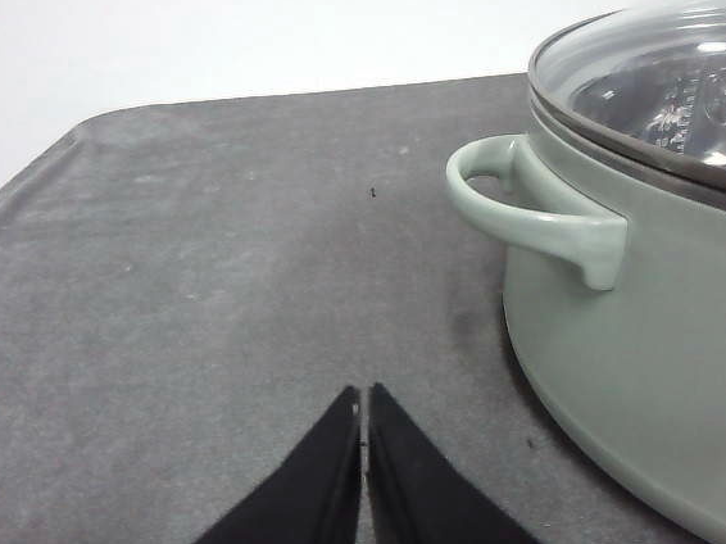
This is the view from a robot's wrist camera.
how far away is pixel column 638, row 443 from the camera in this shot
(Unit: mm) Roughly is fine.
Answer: 195
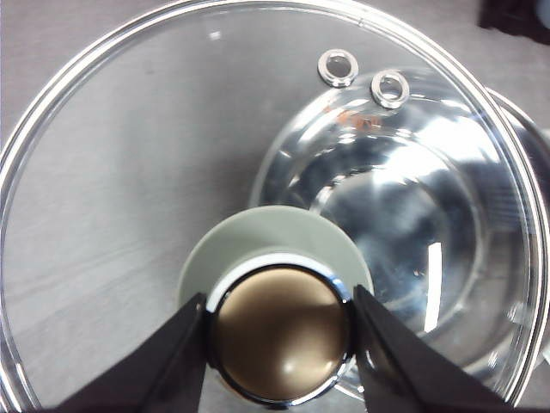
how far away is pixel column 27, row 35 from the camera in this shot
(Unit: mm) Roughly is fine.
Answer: 418
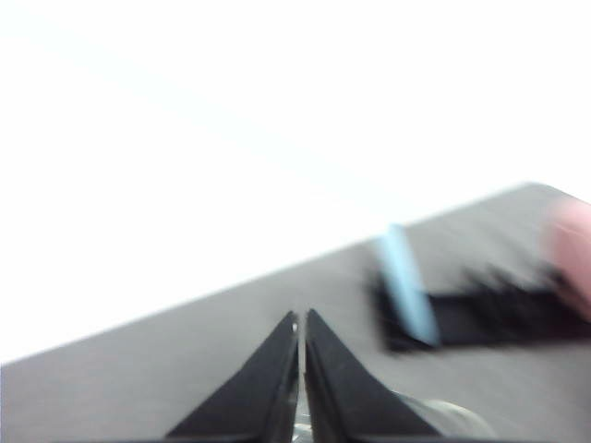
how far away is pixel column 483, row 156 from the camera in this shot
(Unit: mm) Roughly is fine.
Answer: 1043
